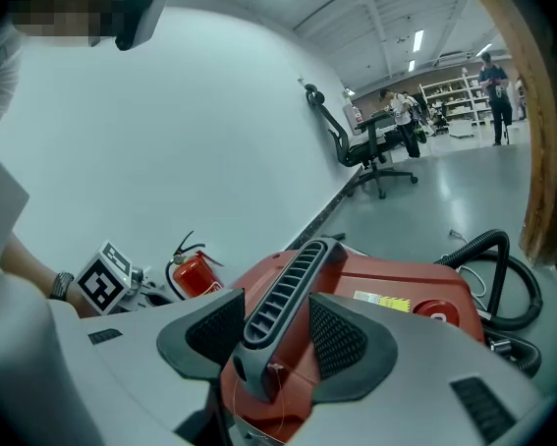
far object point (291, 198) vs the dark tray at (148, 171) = not in view
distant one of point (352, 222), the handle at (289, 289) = point (352, 222)
